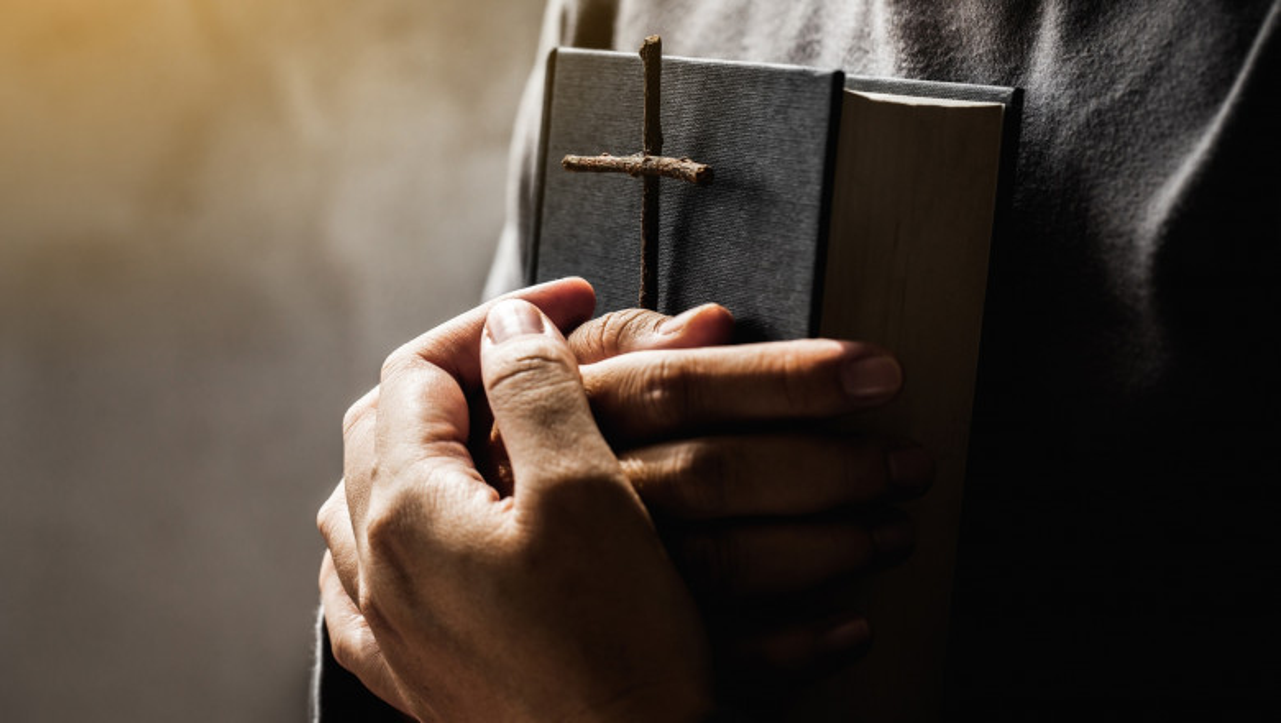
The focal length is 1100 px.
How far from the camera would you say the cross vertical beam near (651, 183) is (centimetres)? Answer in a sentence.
The camera is separated from the cross vertical beam near (651, 183) by 26.5 cm.
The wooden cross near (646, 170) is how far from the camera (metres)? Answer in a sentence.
From the viewpoint of this photo, the wooden cross near (646, 170) is 0.262 m away.
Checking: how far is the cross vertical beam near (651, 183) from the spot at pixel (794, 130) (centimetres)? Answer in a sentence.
The direct distance between the cross vertical beam near (651, 183) and the spot at pixel (794, 130) works out to 4.7 cm.
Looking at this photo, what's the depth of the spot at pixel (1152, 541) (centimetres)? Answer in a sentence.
The spot at pixel (1152, 541) lies at roughly 24.7 cm from the camera.
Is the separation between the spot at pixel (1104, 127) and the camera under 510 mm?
Yes
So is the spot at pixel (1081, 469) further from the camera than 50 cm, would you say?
No
